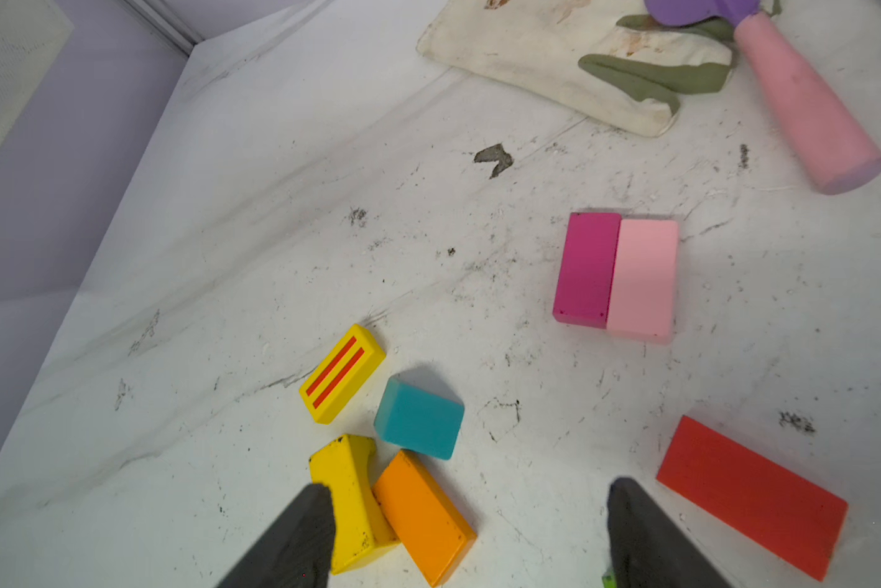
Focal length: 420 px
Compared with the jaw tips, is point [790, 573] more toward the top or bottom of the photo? bottom
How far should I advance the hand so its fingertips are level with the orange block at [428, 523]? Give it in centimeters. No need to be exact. 7
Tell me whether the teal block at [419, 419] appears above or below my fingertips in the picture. above
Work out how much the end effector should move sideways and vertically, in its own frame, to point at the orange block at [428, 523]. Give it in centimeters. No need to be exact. left 2, down 12
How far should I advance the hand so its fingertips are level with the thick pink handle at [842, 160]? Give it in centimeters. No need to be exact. 13
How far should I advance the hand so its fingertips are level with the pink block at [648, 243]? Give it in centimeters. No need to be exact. 14
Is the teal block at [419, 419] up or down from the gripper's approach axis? down
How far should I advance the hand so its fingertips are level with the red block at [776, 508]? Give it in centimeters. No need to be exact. 4
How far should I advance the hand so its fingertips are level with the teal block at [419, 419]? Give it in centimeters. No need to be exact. 11
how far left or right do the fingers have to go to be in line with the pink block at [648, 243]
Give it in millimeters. right 100
